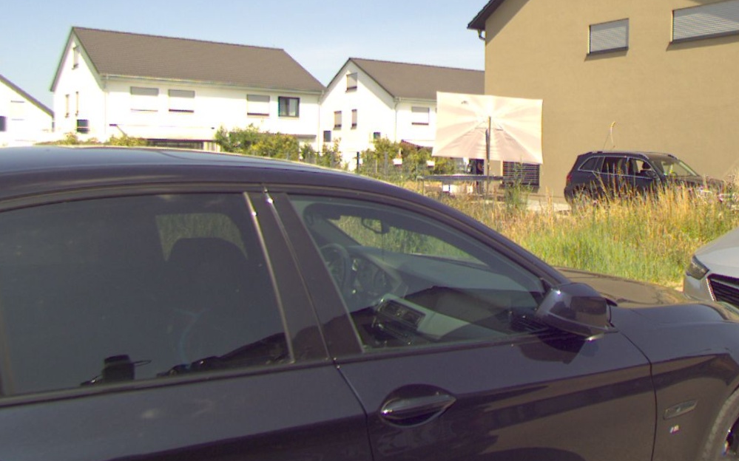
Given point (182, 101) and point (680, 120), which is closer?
point (680, 120)

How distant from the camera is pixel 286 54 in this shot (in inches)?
2104

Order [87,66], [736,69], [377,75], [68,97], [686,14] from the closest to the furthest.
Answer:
[736,69]
[686,14]
[87,66]
[68,97]
[377,75]

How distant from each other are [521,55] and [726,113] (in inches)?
311

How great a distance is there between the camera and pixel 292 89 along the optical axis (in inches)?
1883

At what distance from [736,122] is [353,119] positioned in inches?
1652

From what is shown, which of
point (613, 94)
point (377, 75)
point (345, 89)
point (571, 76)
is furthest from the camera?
point (345, 89)

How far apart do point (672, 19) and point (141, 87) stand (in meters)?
32.7

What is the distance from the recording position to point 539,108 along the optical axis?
21856 millimetres

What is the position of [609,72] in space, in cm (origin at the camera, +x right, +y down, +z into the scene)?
(700, -441, 2059)

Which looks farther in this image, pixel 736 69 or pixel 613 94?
pixel 613 94

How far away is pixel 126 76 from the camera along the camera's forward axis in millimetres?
42354

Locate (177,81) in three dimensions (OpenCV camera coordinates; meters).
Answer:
(-11.13, -8.47, 43.88)

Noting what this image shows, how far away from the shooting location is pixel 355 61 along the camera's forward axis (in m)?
56.6

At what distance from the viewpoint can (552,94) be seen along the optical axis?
74.0 ft

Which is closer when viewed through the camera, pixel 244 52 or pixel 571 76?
pixel 571 76

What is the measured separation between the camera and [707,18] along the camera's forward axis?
1778cm

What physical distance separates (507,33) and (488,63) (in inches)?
51.9

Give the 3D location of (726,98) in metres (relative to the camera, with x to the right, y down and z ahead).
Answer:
(8.94, -3.16, 17.44)

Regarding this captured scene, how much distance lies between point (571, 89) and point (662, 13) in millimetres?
3800

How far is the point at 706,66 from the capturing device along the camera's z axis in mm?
17838

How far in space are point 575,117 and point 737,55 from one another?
18.1 ft

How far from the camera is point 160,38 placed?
162 ft
